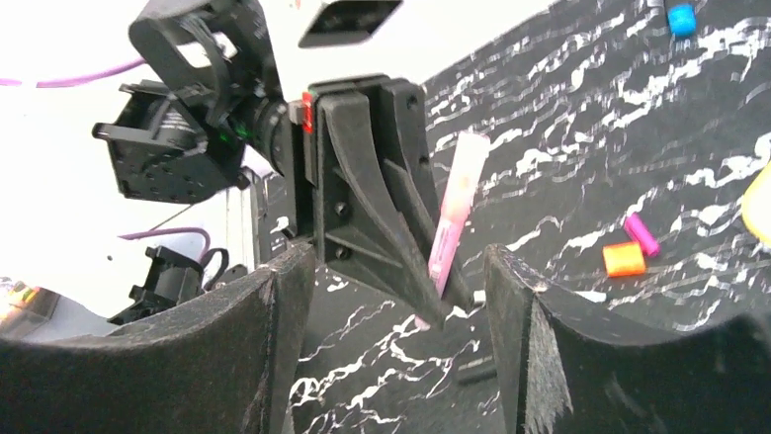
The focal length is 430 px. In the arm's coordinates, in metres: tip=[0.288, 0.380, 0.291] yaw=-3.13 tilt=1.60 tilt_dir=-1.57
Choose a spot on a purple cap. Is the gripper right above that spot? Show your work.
Purple cap: at (642, 233)
Going straight down, the gripper lands at: (545, 433)
Gap right in the picture ≈ 0.122 m
Gap up in the picture ≈ 0.147 m
Picture right, in the arm's axes = (cos(yaw), sin(yaw)) = (cos(-3.13), sin(-3.13)) = (-1.000, -0.012)
Picture up, in the arm's axes = (-sin(yaw), cos(yaw)) = (0.012, -1.000)
Move = gap right × picture right + gap up × picture up = 0.122 × (-1.000, -0.012) + 0.147 × (0.012, -1.000) = (-0.120, -0.148) m
Target = tip + move = (0.288, 0.380) + (-0.120, -0.148) = (0.168, 0.232) m
Distance to move = √((-0.120)² + (-0.148)²) = 0.191 m
Lined up (within 0.02 m)? 0.191 ≥ 0.02, so no
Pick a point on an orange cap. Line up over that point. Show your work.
Orange cap: at (624, 259)
Going straight down, the gripper lands at: (545, 433)
Gap right in the picture ≈ 0.099 m
Gap up in the picture ≈ 0.124 m
Picture right, in the arm's axes = (cos(yaw), sin(yaw)) = (cos(-3.13), sin(-3.13)) = (-1.000, -0.012)
Picture up, in the arm's axes = (-sin(yaw), cos(yaw)) = (0.012, -1.000)
Move = gap right × picture right + gap up × picture up = 0.099 × (-1.000, -0.012) + 0.124 × (0.012, -1.000) = (-0.098, -0.125) m
Target = tip + move = (0.288, 0.380) + (-0.098, -0.125) = (0.190, 0.255) m
Distance to move = √((-0.098)² + (-0.125)²) = 0.159 m
Lined up before moving (within 0.02 m)? 0.159 ≥ 0.02, so no
